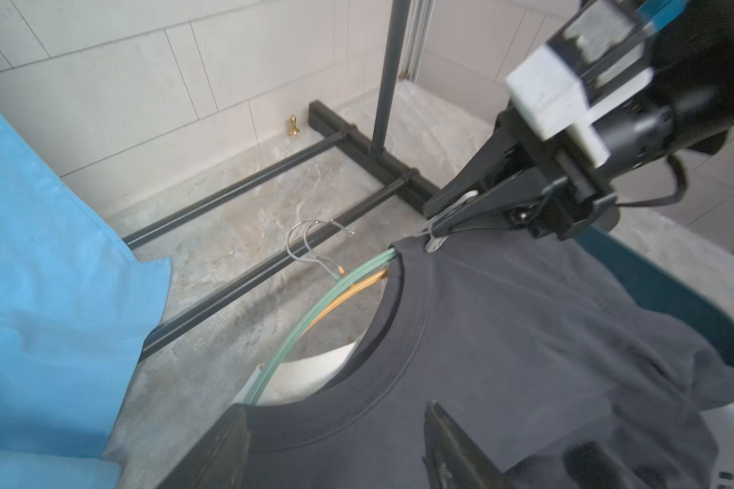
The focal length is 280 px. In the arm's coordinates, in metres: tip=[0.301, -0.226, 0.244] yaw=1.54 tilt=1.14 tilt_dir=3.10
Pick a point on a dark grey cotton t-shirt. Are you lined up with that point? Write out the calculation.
Dark grey cotton t-shirt: pixel (529, 337)
Spot straight below the gripper: (332, 444)
Error right in the image ≈ 0.149 m
Error up in the image ≈ 0.064 m
Image right, in the arm's axes = (cos(yaw), sin(yaw)) = (cos(1.54), sin(1.54)) = (0.031, 1.000)
Image up, in the arm's axes = (-sin(yaw), cos(yaw)) = (-1.000, 0.031)
Move = error right · image right + error up · image up = 0.149 · (0.031, 1.000) + 0.064 · (-1.000, 0.031) = (-0.059, 0.151) m
Goal = tip + move = (0.301, -0.226) + (-0.059, 0.151) = (0.242, -0.075) m
Distance to move = √((-0.059)² + 0.151²) = 0.162 m
Lined up (within 0.02 m)? 0.162 ≥ 0.02, so no
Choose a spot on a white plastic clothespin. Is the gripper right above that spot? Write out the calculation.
White plastic clothespin: pixel (436, 243)
Spot straight below the gripper: (332, 444)
Error right in the image ≈ 0.096 m
Error up in the image ≈ 0.147 m
Image right, in the arm's axes = (cos(yaw), sin(yaw)) = (cos(1.54), sin(1.54)) = (0.031, 1.000)
Image up, in the arm's axes = (-sin(yaw), cos(yaw)) = (-1.000, 0.031)
Move = error right · image right + error up · image up = 0.096 · (0.031, 1.000) + 0.147 · (-1.000, 0.031) = (-0.144, 0.101) m
Goal = tip + move = (0.301, -0.226) + (-0.144, 0.101) = (0.157, -0.125) m
Distance to move = √((-0.144)² + 0.101²) = 0.176 m
Lined up (within 0.02 m)? 0.176 ≥ 0.02, so no
